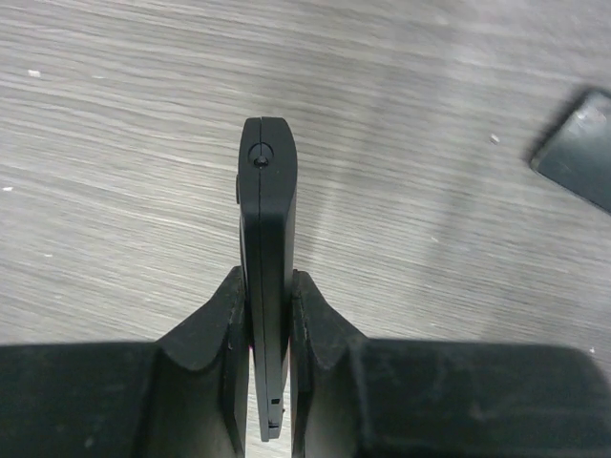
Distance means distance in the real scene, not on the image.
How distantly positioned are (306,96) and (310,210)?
5.5cm

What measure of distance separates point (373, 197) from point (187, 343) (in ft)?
0.458

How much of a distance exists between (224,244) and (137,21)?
0.117 m

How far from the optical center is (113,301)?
0.820 feet

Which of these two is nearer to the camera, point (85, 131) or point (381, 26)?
point (381, 26)

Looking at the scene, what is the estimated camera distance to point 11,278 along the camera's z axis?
0.838 feet

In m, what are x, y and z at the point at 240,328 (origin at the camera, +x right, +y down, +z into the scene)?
(-0.015, 0.023, 0.094)

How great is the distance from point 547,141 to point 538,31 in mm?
44

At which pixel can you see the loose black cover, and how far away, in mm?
(610, 157), 179 mm

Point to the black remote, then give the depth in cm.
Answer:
[266, 239], 8.8 cm

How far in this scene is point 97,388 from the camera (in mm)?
31

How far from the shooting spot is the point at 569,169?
18.2 cm

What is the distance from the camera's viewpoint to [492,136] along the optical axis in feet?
0.606

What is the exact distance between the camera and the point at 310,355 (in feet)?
0.245

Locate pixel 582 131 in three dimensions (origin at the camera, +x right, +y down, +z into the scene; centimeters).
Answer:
(11.4, -4.0, 17.7)

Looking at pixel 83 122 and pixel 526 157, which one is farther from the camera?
pixel 83 122

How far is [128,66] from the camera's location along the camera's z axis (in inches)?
7.63

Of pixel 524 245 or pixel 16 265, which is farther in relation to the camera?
pixel 16 265

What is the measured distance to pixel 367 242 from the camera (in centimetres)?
21.1
